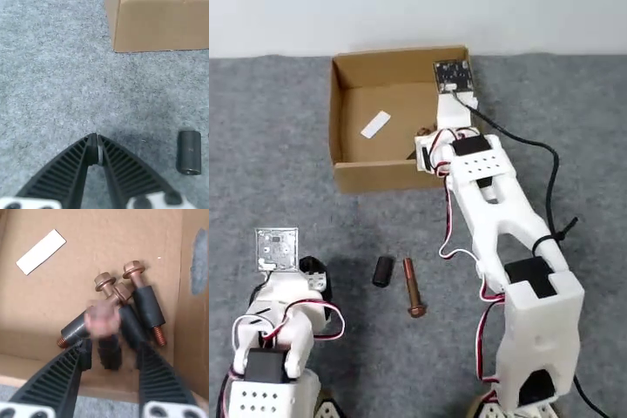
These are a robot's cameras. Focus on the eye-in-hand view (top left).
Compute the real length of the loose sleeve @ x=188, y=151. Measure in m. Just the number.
0.036
